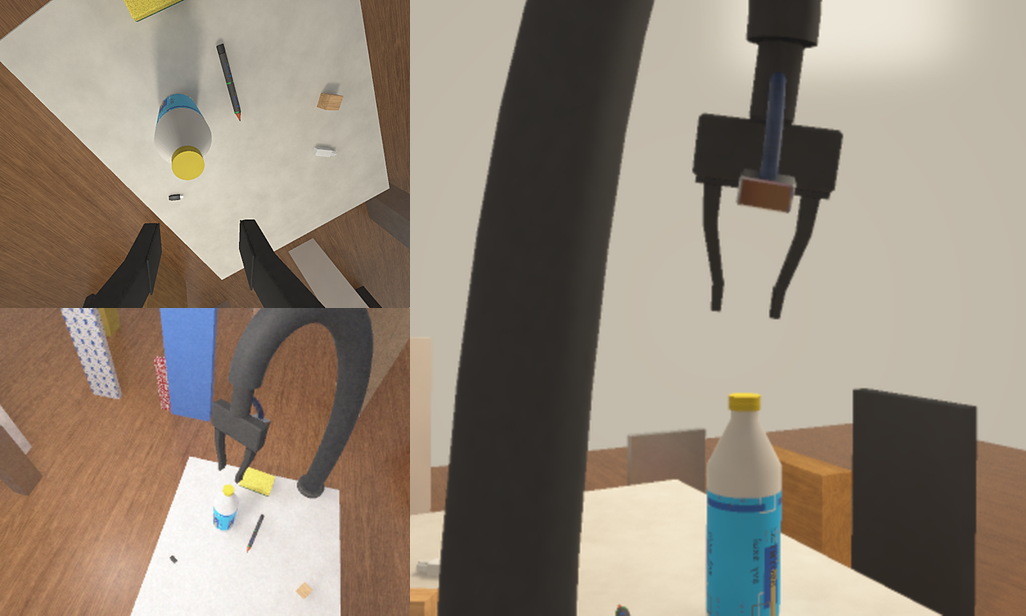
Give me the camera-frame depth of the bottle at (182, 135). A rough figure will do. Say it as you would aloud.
Two hundred four millimetres.
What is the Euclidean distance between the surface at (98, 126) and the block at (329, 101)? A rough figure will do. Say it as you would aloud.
Four hundred thirty-four millimetres.
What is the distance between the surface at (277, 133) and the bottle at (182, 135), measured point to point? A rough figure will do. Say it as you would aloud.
Two hundred eighty-six millimetres.
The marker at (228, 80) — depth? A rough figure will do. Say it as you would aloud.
Three hundred fifty-one millimetres.
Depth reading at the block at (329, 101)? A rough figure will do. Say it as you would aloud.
Three hundred eighty-four millimetres.
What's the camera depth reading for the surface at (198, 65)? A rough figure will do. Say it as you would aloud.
Three hundred forty-five millimetres.
